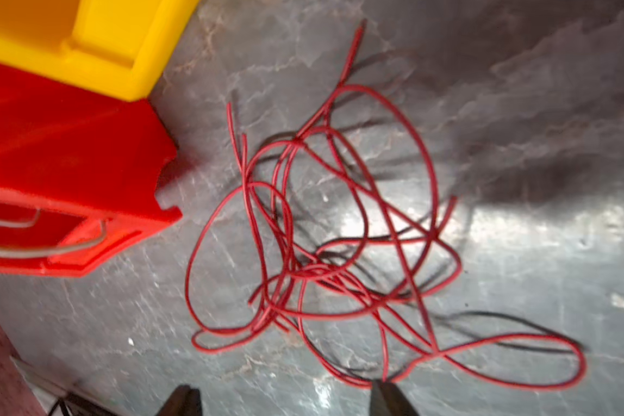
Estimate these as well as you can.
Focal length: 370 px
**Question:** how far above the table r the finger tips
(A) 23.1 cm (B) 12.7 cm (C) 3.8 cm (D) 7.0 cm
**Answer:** D

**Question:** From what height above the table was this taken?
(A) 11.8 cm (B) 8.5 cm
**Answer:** A

